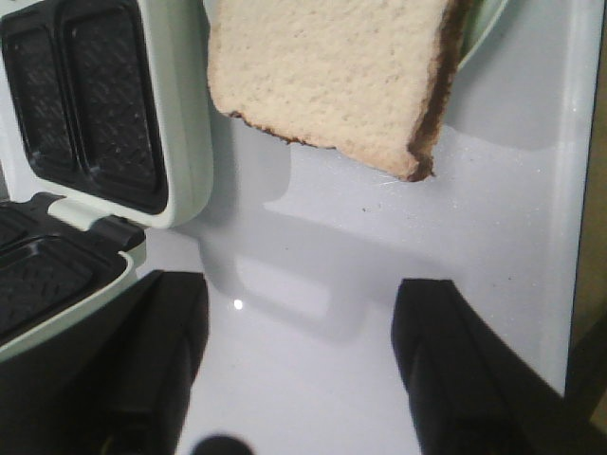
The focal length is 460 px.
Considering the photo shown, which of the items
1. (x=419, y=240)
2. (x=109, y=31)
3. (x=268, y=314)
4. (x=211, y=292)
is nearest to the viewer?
(x=419, y=240)

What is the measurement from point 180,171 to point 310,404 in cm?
17.9

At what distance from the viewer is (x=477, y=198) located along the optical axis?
0.201m

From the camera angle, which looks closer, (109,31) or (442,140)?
(442,140)

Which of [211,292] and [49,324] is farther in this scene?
[211,292]

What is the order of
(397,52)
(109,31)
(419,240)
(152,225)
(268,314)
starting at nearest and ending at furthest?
(397,52) → (419,240) → (109,31) → (152,225) → (268,314)

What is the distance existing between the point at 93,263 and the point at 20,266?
0.160ft

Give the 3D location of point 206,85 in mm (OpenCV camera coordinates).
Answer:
(-63, -77, 298)

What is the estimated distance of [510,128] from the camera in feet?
0.605

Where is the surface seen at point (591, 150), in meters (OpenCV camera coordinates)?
(0.103, -0.020, 0.168)

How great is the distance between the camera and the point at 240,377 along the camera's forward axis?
37.3 cm

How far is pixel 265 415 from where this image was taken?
362mm

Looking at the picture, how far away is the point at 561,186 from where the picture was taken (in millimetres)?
177

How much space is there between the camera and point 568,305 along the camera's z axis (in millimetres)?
186

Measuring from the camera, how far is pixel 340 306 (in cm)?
27.4

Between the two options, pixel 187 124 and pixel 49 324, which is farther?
pixel 187 124

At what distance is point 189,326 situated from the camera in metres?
0.095

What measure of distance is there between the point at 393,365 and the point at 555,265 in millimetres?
109

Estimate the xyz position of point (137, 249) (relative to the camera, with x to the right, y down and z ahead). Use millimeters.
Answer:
(-105, 27, 294)

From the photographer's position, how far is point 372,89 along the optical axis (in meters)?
0.179

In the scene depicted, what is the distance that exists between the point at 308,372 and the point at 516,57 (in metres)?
0.226

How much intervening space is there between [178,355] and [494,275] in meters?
0.159

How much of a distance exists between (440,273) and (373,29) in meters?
0.115
